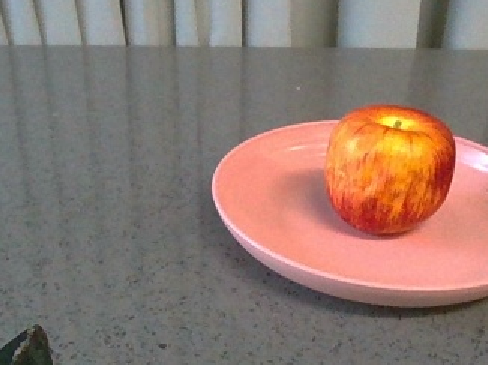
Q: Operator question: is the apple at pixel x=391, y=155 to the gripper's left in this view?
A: No.
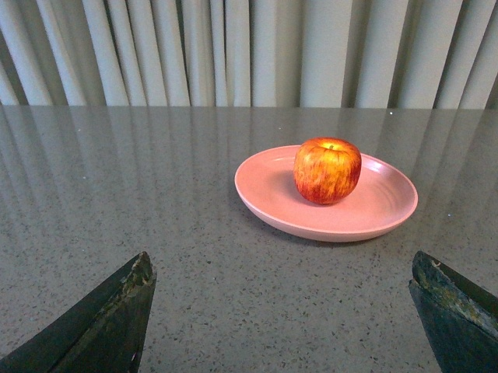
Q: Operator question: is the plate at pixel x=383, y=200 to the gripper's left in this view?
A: No.
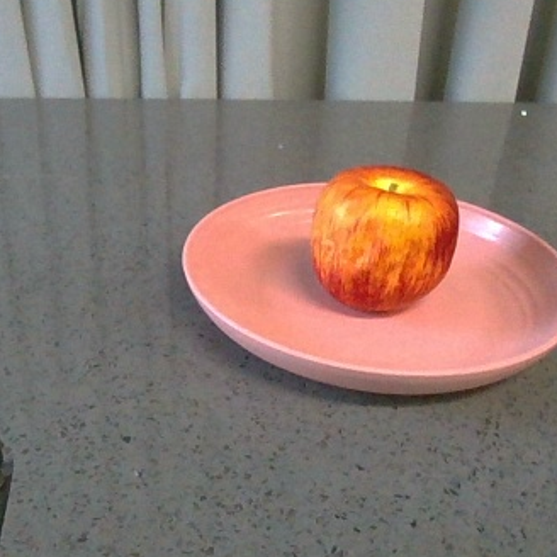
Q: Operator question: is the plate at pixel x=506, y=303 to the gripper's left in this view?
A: No.
